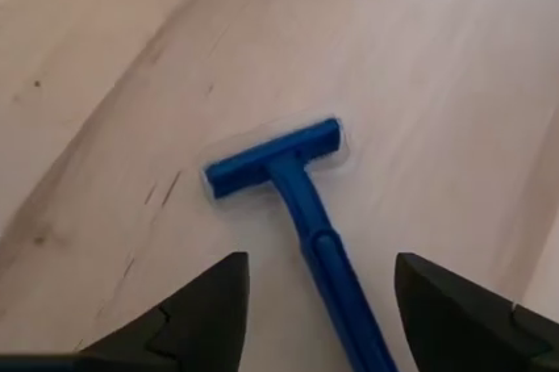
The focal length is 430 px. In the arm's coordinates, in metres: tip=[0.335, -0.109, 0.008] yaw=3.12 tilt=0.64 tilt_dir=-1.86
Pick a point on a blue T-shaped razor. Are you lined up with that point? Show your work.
Blue T-shaped razor: pixel (275, 159)
Spot straight below the gripper: (320, 277)
Offset right in the picture: about -0.012 m
Offset up in the picture: about 0.034 m
Picture right, in the arm's axes = (cos(yaw), sin(yaw)) = (cos(3.12), sin(3.12)) = (-1.000, 0.022)
Picture up, in the arm's axes = (-sin(yaw), cos(yaw)) = (-0.022, -1.000)
Move = offset right * picture right + offset up * picture up = -0.012 * (-1.000, 0.022) + 0.034 * (-0.022, -1.000) = (0.011, -0.034) m
Target = tip + move = (0.335, -0.109) + (0.011, -0.034) = (0.346, -0.143) m
Length of the move = sqrt(0.011^2 + (-0.034)^2) = 0.036 m
Lined up (within 0.02 m)? 0.036 >= 0.02, so no
